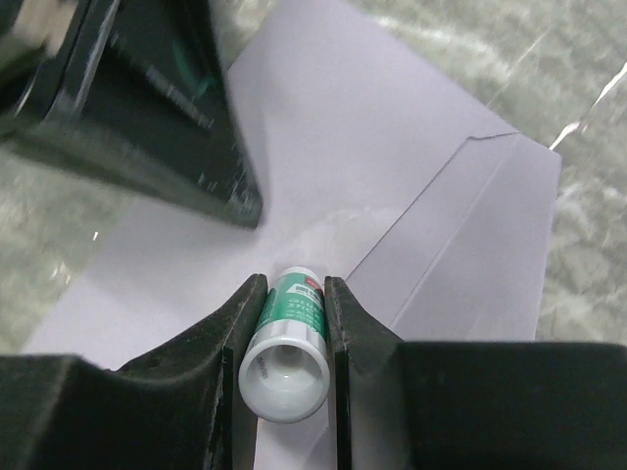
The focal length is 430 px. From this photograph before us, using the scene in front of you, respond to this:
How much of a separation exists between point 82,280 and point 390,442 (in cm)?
14.9

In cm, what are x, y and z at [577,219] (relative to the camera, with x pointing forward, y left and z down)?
(17.7, -11.1, -0.6)

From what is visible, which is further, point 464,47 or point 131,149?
point 464,47

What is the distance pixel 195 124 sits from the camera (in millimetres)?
128

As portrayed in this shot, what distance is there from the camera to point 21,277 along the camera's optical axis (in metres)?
0.158

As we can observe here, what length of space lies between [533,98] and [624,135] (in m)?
0.044

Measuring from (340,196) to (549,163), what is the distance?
0.090 metres

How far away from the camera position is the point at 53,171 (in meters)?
0.160

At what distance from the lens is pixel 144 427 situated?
50 millimetres

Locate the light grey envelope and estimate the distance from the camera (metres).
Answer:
[362, 166], 0.169 metres

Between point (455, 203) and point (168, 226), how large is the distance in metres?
0.114

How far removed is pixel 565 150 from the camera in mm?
177

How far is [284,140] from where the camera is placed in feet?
0.547

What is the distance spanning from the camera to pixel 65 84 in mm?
85

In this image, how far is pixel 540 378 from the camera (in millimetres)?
32

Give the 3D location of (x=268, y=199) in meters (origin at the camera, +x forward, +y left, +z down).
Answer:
(0.166, 0.017, -0.014)

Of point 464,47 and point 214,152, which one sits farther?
point 464,47

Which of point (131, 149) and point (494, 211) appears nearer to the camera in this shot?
point (131, 149)
